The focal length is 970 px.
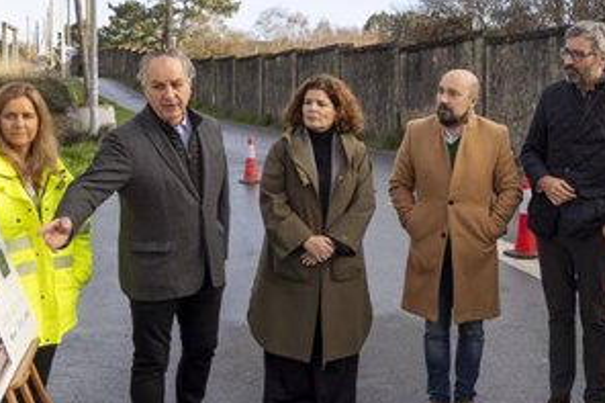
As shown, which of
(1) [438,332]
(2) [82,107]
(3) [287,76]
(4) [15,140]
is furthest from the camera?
(3) [287,76]

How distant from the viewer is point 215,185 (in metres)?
4.42

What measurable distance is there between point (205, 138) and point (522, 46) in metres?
14.9

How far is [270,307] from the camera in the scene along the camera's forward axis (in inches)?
187

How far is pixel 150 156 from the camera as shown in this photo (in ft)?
13.7

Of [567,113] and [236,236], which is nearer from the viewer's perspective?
[567,113]

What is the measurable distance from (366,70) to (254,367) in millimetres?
21167

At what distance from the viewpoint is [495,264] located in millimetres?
4829

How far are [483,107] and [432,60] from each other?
3.12 m

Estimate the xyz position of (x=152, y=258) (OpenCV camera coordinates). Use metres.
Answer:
(-0.65, 0.25, 4.21)

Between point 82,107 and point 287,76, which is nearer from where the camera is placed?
point 82,107

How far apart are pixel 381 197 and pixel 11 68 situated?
25291mm

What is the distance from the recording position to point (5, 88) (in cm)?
404

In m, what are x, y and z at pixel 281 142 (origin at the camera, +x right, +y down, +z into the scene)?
(-0.10, -0.29, 4.79)

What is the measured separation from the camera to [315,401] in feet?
15.8

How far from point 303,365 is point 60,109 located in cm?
2062

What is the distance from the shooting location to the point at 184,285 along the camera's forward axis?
424cm

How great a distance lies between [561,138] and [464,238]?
70 cm

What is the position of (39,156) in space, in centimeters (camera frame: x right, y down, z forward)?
(-110, -19, 412)

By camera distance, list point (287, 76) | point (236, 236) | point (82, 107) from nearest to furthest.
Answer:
point (236, 236)
point (82, 107)
point (287, 76)

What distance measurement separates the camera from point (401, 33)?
131 ft

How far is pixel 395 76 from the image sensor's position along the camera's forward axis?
24.5m
